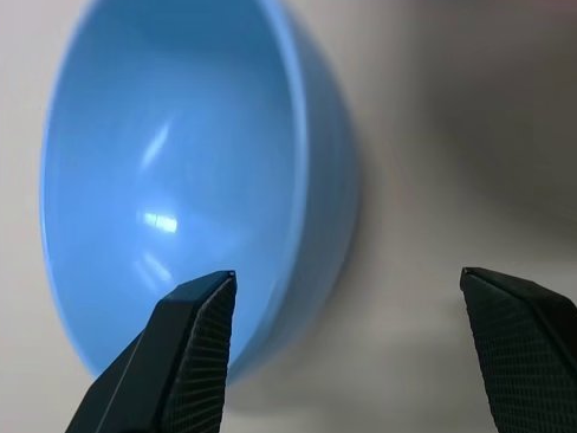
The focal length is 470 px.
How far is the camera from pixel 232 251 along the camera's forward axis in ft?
0.631

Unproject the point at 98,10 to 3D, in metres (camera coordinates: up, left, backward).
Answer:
(0.074, 0.068, -0.173)

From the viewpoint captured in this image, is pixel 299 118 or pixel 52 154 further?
pixel 52 154

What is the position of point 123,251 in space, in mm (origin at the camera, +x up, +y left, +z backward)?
(-15, 72, -207)

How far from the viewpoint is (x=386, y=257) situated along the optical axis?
0.148 meters

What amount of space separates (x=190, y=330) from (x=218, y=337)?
0.014 m

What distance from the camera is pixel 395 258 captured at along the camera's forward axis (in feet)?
0.477

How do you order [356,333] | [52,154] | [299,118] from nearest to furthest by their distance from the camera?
[299,118] → [356,333] → [52,154]

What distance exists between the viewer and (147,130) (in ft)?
0.685

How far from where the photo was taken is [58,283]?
0.627 ft

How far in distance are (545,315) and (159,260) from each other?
167 millimetres

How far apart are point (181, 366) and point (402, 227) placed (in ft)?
0.314

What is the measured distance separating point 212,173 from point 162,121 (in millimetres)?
32

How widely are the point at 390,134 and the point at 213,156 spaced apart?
0.269 ft

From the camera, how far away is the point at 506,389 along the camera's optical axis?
80mm

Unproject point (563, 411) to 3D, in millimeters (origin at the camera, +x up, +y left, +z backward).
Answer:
(-28, -39, -63)

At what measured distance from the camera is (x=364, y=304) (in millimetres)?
152

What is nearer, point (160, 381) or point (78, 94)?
point (160, 381)

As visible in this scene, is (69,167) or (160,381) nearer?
(160,381)

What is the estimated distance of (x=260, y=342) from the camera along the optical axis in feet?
0.392

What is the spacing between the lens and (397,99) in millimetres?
150

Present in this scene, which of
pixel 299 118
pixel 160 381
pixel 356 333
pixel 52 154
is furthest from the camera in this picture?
pixel 52 154
